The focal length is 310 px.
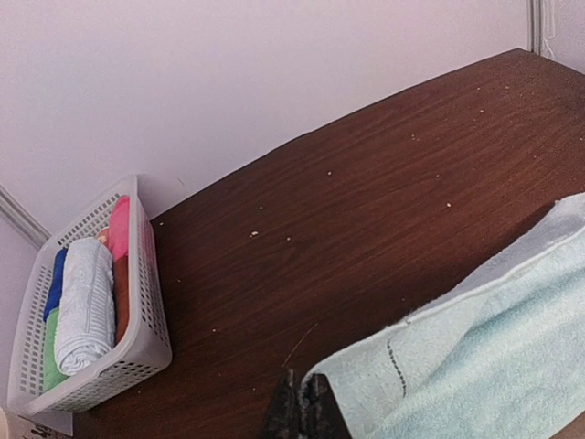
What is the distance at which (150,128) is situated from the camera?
0.443 meters

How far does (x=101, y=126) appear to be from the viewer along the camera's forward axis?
0.409m

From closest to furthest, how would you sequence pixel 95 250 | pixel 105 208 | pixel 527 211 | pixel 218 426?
pixel 218 426
pixel 527 211
pixel 95 250
pixel 105 208

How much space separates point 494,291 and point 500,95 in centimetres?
40.2

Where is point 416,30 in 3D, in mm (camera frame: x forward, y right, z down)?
(464, 216, -368)

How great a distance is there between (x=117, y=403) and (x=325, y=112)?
559 millimetres

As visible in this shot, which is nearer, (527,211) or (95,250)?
(527,211)

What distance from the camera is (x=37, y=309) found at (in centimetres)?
35.6

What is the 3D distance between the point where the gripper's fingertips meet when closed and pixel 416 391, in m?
0.166

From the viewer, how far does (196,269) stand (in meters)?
0.407

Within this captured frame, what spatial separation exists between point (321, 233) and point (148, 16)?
39.7cm

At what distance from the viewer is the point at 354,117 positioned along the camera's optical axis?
521 mm

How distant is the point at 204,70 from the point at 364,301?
39.7 cm

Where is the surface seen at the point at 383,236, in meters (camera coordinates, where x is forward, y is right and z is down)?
(0.338, 0.093, 0.008)

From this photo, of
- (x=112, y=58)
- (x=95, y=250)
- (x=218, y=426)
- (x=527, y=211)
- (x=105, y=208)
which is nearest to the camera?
(x=218, y=426)

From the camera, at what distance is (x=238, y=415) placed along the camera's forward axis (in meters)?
0.256

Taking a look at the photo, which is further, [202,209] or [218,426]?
[202,209]

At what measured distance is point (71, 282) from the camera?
0.281m

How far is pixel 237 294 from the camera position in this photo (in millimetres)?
355

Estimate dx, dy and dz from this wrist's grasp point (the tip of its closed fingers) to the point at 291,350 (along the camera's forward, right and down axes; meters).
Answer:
(0.193, -0.010, 0.067)

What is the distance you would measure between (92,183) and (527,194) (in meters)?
0.662

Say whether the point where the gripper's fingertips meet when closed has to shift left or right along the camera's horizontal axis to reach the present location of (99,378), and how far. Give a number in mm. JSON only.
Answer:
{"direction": "left", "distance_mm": 210}

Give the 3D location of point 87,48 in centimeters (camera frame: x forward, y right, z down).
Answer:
(32.5, -31.4, -26.5)

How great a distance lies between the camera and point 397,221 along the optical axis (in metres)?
0.343

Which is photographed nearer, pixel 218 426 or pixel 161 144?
pixel 218 426

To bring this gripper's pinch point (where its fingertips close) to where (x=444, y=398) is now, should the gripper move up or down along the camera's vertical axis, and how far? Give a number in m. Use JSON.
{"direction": "down", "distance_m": 0.083}

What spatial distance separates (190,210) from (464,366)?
18.12 inches
